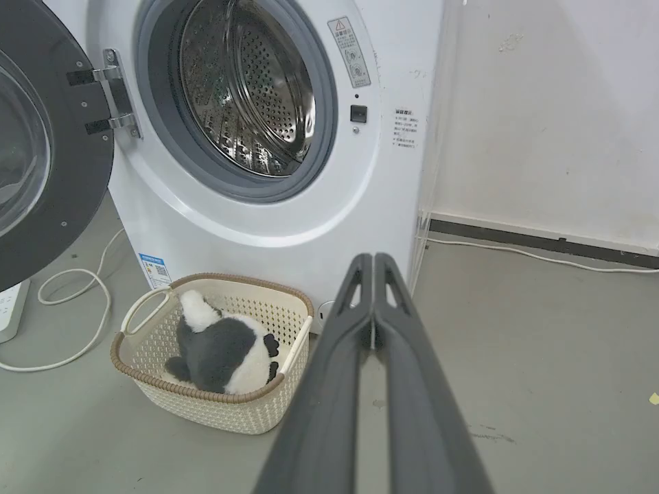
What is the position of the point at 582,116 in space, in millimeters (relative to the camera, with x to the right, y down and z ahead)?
(613, -319, 743)

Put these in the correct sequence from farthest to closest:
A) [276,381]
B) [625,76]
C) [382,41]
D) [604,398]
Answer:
[625,76] → [604,398] → [276,381] → [382,41]

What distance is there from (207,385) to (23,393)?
39.8 cm

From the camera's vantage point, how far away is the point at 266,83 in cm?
84.8

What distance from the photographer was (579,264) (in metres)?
0.89

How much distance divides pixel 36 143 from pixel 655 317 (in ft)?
4.13

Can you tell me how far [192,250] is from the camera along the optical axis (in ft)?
2.31

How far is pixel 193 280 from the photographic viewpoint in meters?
0.69

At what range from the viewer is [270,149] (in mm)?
898

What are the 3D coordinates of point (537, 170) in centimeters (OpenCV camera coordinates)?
(55.8, -20.7, 84.6)

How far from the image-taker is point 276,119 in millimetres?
886

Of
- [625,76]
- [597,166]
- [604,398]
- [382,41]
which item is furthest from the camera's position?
[597,166]

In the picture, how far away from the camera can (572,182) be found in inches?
32.54

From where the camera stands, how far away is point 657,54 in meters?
0.63

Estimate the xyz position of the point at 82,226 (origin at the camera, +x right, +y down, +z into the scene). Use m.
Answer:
(-0.409, -0.034, 0.592)

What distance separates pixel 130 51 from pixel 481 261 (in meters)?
0.91

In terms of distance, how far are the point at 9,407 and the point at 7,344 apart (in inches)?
7.44

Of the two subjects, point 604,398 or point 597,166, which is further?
point 597,166

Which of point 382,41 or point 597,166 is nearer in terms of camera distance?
point 382,41

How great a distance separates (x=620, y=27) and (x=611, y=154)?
0.28 m

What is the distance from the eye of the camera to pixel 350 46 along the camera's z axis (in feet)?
1.33

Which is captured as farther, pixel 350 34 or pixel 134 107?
pixel 134 107

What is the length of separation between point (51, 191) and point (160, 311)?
0.842 ft
